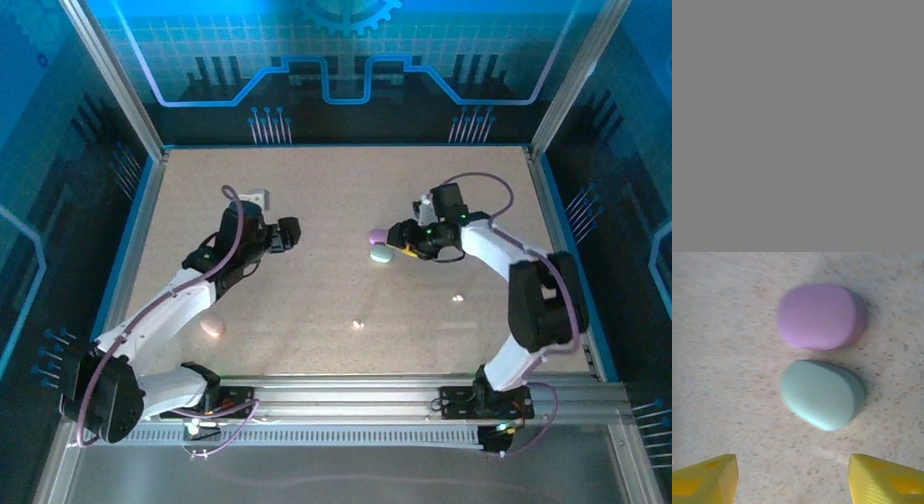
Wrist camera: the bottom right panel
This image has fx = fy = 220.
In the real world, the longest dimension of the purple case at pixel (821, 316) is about 0.061 m.
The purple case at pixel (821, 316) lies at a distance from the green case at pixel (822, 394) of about 0.048 m.
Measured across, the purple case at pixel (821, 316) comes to 0.040 m.
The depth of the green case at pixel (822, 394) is 0.140 m.
